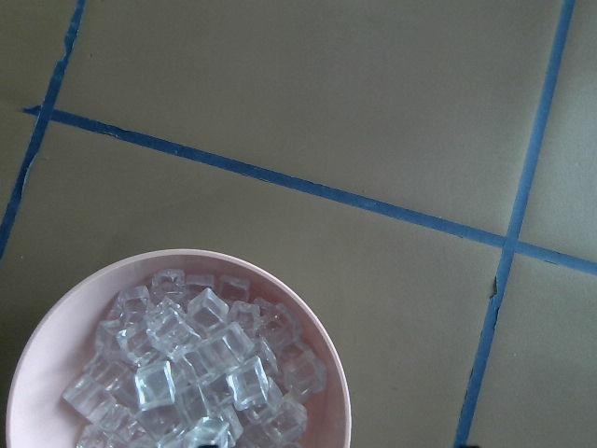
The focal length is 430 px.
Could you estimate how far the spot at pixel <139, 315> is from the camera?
11.7 inches
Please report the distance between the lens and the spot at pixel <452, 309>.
14.1 inches
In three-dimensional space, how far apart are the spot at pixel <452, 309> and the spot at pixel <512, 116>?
6.8 inches
